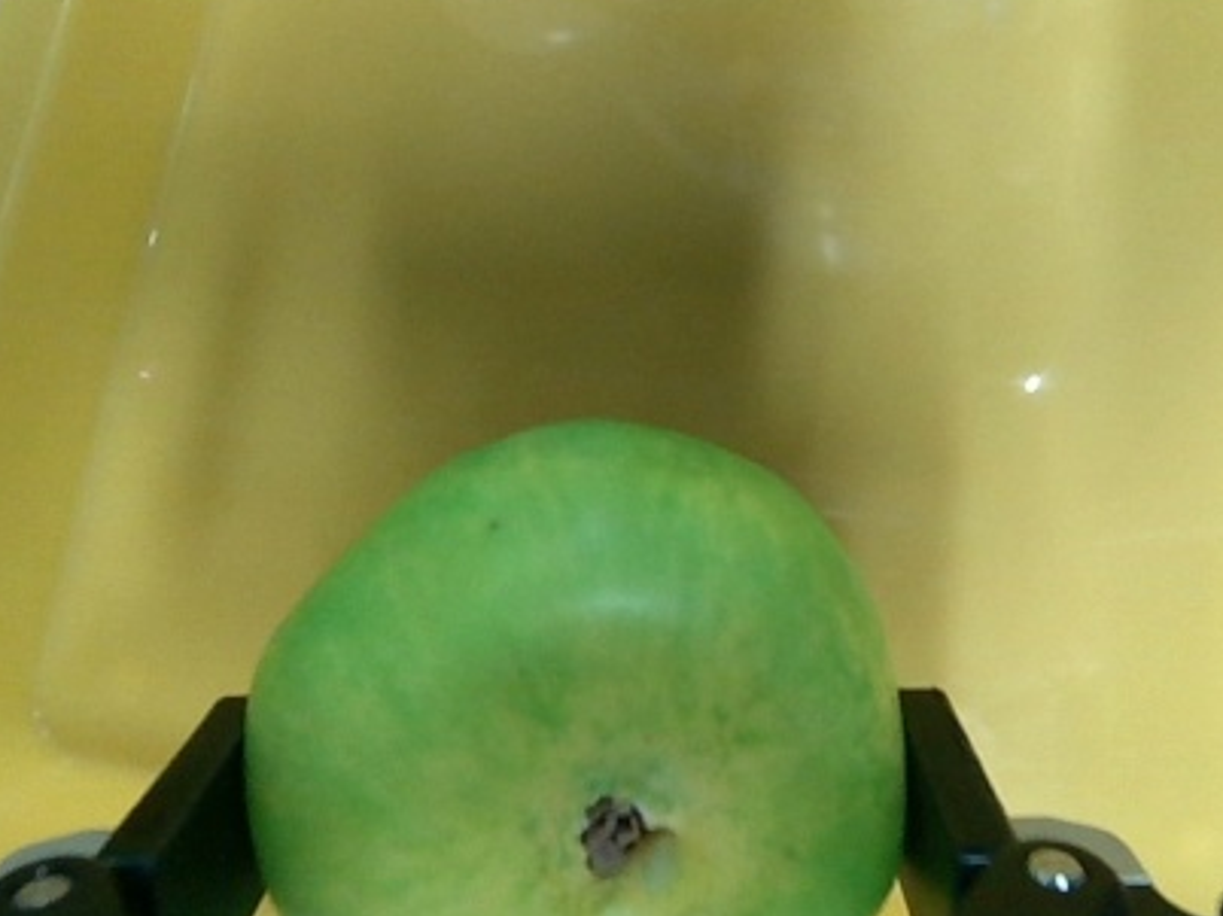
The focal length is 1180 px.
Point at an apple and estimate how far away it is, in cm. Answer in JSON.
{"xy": [582, 756], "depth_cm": 11.2}
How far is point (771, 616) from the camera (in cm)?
11.7
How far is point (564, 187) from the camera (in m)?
0.222
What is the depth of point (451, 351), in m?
0.213
